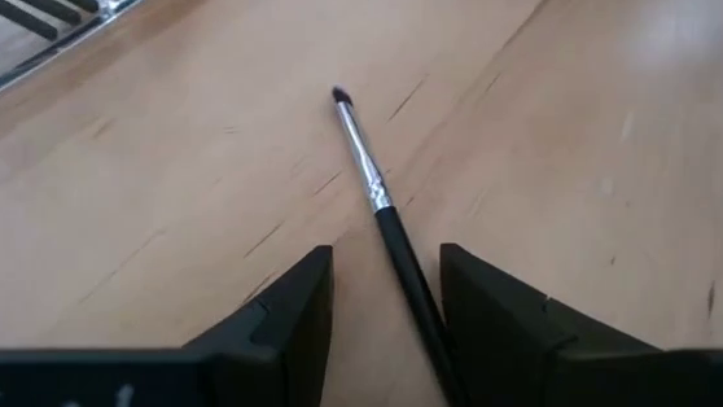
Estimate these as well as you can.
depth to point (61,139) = 13 cm
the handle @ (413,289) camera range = 11 cm
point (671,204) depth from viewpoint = 12 cm
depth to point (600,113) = 14 cm
